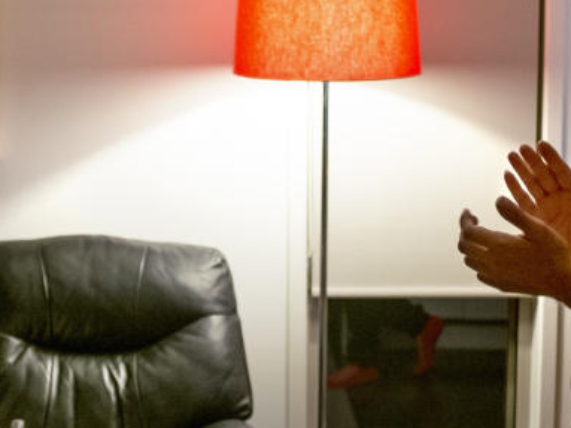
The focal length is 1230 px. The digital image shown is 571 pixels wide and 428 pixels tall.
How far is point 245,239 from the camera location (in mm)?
3300

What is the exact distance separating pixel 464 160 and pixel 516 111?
189 millimetres

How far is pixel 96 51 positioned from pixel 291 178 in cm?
62

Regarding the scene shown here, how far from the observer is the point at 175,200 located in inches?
129

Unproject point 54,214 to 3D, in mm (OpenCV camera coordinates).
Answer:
(-616, 0, 3247)

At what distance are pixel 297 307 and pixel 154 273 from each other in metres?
0.49

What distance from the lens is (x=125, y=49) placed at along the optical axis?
3.21 metres

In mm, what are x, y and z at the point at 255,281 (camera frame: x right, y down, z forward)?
(-81, 180, 3316)

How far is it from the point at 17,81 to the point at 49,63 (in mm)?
98

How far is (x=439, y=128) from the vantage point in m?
3.31

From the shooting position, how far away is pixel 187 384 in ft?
9.59

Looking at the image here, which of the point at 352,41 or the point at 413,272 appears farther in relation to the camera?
the point at 413,272

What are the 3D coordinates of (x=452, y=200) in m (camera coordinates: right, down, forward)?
(0.44, -0.04, 3.33)

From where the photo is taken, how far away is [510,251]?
60.4 inches

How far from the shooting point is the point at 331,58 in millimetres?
2798

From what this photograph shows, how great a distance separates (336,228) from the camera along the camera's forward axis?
3.32m

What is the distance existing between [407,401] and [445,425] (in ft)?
0.41

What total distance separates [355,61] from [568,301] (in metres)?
1.39

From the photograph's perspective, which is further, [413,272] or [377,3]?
[413,272]

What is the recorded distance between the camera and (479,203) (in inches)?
131
